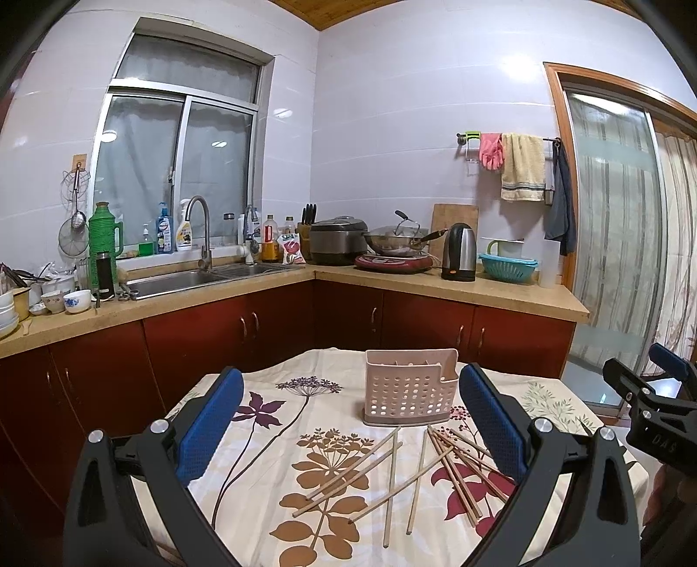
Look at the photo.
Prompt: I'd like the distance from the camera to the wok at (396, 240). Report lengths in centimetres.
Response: approximately 118.1 cm

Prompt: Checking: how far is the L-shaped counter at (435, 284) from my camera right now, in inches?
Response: approximately 37.2 in

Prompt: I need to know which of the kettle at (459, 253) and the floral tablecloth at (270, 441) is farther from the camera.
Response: the kettle

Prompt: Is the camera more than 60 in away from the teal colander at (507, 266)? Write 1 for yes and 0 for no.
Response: 0

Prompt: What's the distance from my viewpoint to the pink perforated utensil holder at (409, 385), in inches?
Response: approximately 18.2 in

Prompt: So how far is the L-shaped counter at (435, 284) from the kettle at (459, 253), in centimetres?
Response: approximately 17.1 cm

